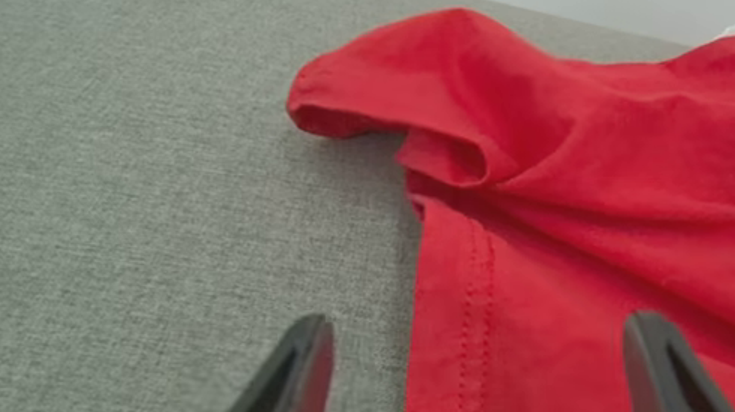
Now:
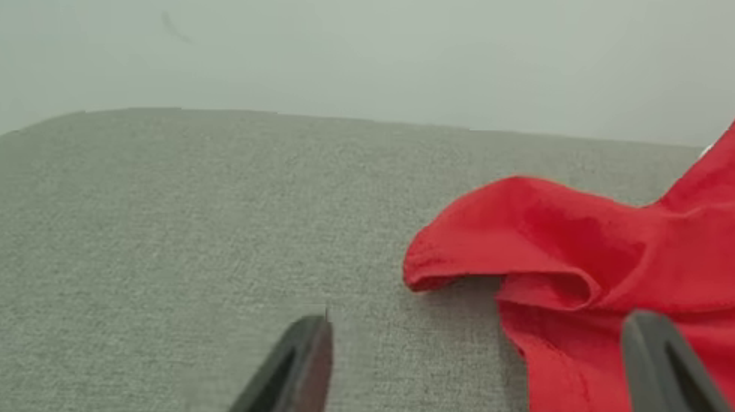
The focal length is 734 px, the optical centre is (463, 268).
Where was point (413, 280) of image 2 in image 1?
[294, 111]
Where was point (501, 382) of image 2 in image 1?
[394, 257]
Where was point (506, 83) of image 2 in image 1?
out of view
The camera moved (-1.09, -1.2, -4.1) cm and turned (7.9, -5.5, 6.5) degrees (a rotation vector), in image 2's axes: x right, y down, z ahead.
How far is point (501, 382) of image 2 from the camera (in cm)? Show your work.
Same point in image 1: (394, 257)
Lens distortion: small
Corrected for the turn = (394, 257) rotated by (-7.9, 5.5, -6.5) degrees = (469, 362)
Disparity in x = 469 - 501 = -32 px
Pixels from centre = 469 - 463 = 6 px
Depth = (focal length * move right - pixels from centre * move ahead) / disparity = (734 * (-1.09) - 6 * (-4.1)) / (-32) = (-800.06 - (-24.6)) / (-32) = -775.46 / (-32) = 24.2 cm
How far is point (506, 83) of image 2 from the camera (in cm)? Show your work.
Same point in image 1: out of view, so can't triangulate
Depth by eye ≈ 60.4 cm
